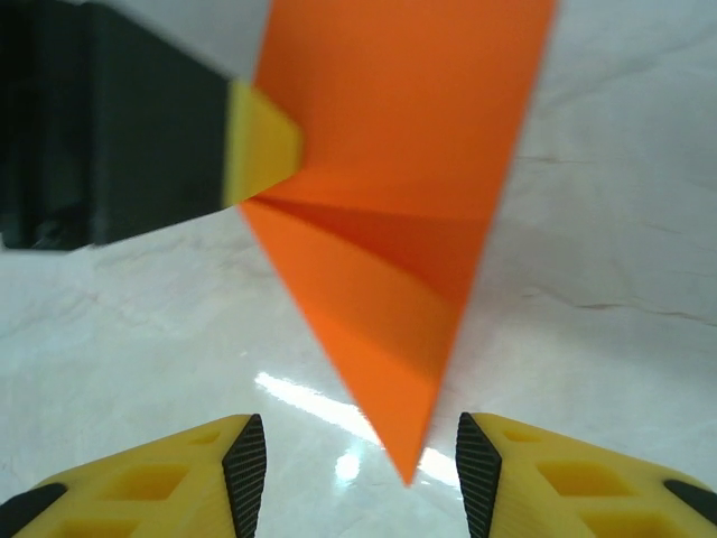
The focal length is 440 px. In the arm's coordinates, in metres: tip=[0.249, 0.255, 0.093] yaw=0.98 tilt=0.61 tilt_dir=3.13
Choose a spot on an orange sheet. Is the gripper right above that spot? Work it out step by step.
Orange sheet: pixel (404, 92)
Going straight down, the gripper lands at: (435, 368)
Gap right in the image ~ -0.009 m
Gap up in the image ~ 0.109 m
Image right, in the arm's axes = (cos(yaw), sin(yaw)) = (cos(0.98), sin(0.98)) = (0.557, 0.830)
Image up, in the arm's axes = (-sin(yaw), cos(yaw)) = (-0.830, 0.557)
Move = gap right * image right + gap up * image up = -0.009 * (0.557, 0.830) + 0.109 * (-0.830, 0.557) = (-0.095, 0.053) m
Goal = tip + move = (0.249, 0.255) + (-0.095, 0.053) = (0.154, 0.308) m
Distance to move = sqrt((-0.095)**2 + 0.053**2) = 0.109 m
Lined up (within 0.02 m)? 0.109 >= 0.02, so no
